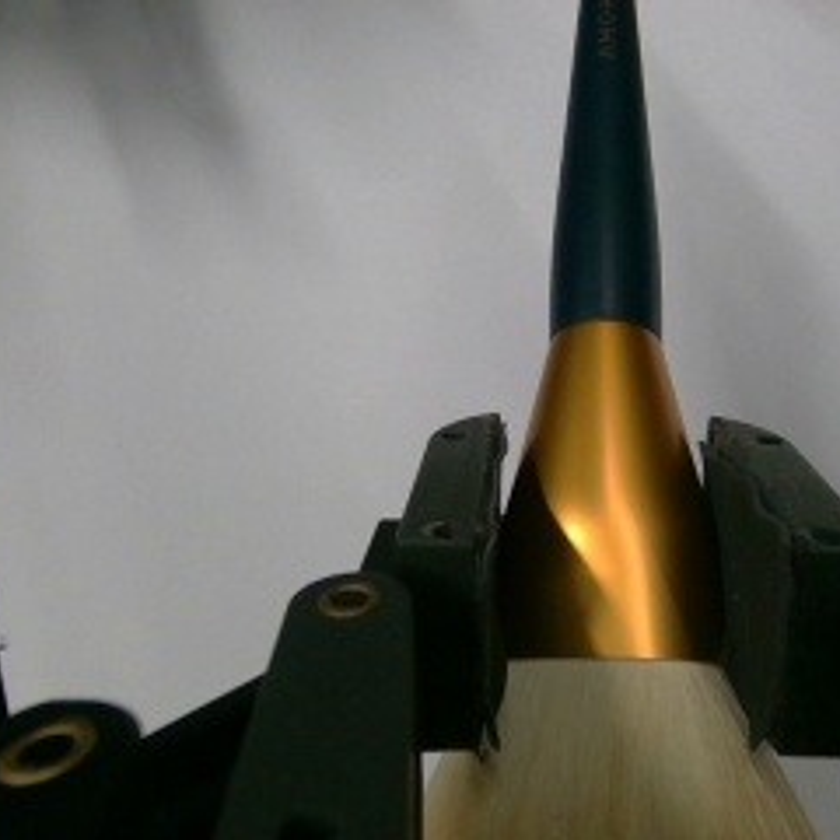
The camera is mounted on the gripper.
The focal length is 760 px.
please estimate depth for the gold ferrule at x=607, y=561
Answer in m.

Roughly 0.080 m

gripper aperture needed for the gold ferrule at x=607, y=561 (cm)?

Roughly 2.1 cm

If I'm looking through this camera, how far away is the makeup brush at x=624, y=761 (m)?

Roughly 0.068 m

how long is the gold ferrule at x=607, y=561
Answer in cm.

Roughly 3.8 cm

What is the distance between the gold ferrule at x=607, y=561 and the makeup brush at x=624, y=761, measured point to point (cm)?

Roughly 2.0 cm

